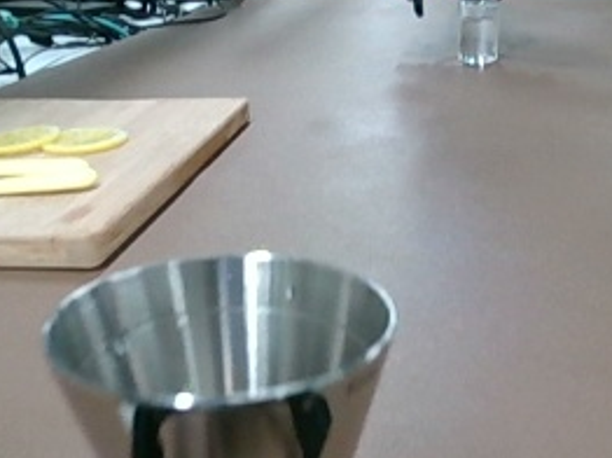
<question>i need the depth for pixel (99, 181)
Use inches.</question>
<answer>around 20.9 inches</answer>
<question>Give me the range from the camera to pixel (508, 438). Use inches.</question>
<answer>around 11.6 inches</answer>
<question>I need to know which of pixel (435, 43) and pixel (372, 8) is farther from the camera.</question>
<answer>pixel (372, 8)</answer>
